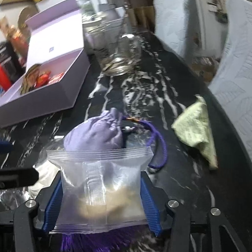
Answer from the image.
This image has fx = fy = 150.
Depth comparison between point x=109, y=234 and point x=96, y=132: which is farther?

Point x=96, y=132

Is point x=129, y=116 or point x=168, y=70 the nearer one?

Point x=129, y=116

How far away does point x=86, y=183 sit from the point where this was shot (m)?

0.096 m

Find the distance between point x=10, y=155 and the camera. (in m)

0.210 m

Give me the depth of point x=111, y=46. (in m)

0.272 m

